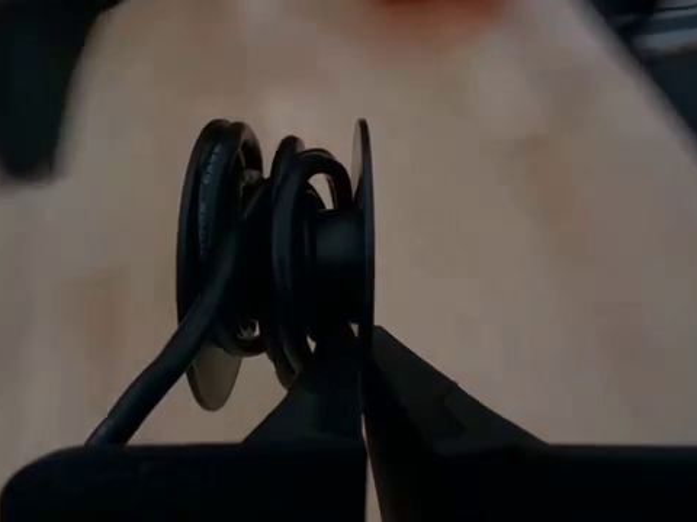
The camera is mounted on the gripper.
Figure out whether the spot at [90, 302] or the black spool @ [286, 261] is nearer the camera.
black spool @ [286, 261]

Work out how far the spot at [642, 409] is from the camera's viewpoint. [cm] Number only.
20.6

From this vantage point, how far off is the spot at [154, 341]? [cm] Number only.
20.7

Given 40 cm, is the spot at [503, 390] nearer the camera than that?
yes

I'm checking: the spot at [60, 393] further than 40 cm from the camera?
no

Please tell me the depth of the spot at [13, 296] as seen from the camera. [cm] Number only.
21.3

